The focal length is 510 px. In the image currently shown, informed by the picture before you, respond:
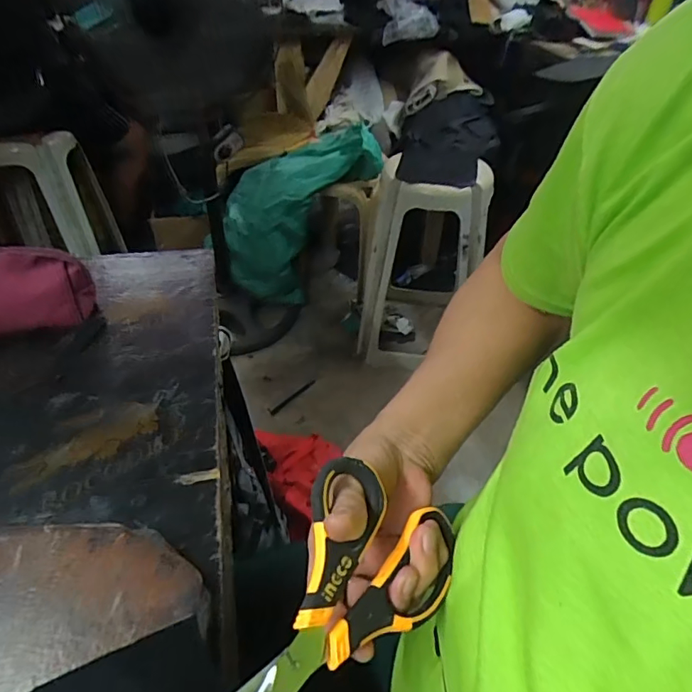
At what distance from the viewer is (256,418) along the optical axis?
1.379 meters

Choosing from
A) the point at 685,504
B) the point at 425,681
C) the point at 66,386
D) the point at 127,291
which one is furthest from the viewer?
the point at 127,291

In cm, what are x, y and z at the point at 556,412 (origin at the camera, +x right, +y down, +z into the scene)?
(9.3, 2.9, 22.5)

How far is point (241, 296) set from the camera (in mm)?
1621

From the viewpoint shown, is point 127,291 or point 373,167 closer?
point 127,291

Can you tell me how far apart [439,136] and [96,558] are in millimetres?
1471

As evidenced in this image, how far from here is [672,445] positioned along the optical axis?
17.4cm

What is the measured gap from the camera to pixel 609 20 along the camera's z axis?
1.397 metres

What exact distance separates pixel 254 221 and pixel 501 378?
1.301 m

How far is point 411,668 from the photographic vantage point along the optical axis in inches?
12.78

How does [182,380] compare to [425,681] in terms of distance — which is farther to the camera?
[182,380]

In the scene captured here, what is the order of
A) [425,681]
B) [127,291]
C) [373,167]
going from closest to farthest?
[425,681]
[127,291]
[373,167]

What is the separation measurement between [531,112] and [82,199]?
1494 millimetres

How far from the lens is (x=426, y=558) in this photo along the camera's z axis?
0.939 ft

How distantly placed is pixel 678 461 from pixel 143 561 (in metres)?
0.282

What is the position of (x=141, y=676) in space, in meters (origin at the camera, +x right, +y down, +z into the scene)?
(-0.088, 0.143, 0.219)

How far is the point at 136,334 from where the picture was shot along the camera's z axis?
1.605 ft

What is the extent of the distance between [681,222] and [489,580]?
0.581 ft

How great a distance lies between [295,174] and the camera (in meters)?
1.408

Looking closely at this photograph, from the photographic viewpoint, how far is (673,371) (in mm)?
179

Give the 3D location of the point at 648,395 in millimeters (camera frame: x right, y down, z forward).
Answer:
(110, 18, 184)

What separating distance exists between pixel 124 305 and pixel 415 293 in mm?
1292

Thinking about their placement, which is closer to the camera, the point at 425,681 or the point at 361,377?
the point at 425,681
